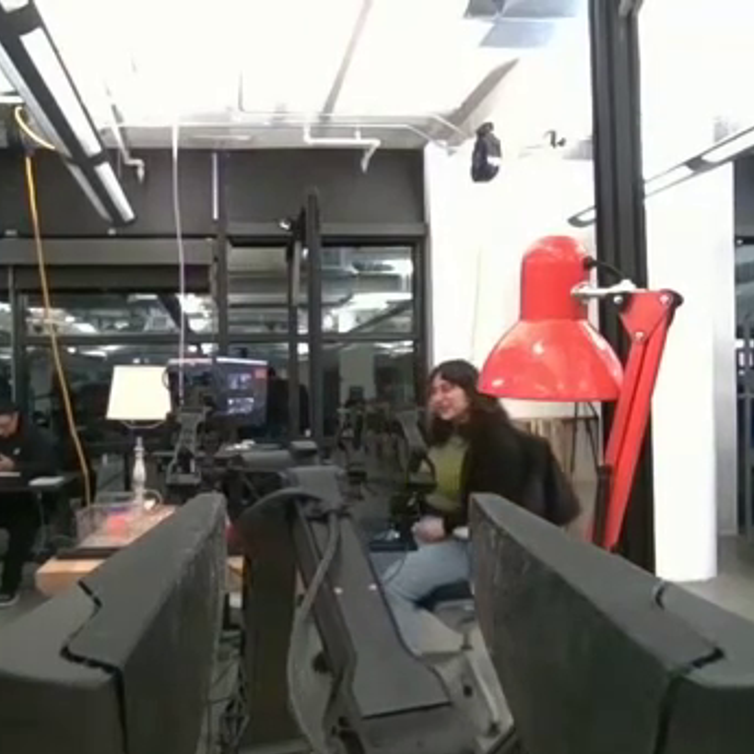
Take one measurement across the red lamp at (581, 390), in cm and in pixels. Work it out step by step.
Physical size ≈ 13.4 cm
Opposite edges: (483, 365), (648, 408)
Size in pixels = √((648 - 483)² + (408 - 365)²) = 171 px
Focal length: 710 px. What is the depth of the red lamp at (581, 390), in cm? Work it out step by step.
Distance = focal length × physical size / size in pixels = 710 × 13.4 / 171 = 55.6 cm
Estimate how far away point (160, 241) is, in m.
5.10
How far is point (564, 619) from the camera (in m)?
0.08
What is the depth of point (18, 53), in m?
2.35
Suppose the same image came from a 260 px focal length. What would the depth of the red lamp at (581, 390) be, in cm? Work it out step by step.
Distance = focal length × physical size / size in pixels = 260 × 13.4 / 171 = 20.4 cm
